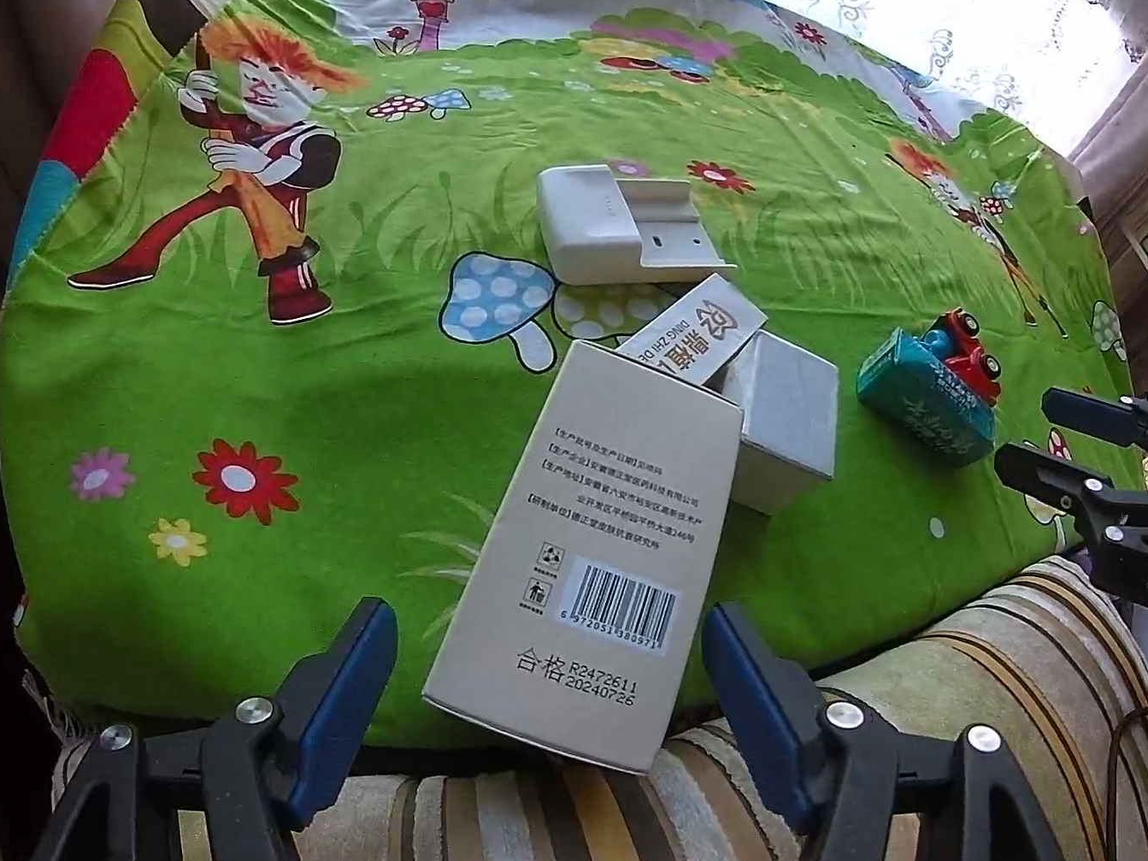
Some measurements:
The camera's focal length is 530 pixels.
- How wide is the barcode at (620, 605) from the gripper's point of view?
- 1.4cm
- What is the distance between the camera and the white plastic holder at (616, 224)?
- 19.8cm
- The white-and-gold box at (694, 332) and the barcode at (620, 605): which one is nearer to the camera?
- the barcode
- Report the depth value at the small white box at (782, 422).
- 14.8cm
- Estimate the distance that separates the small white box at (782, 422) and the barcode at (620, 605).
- 8.0cm
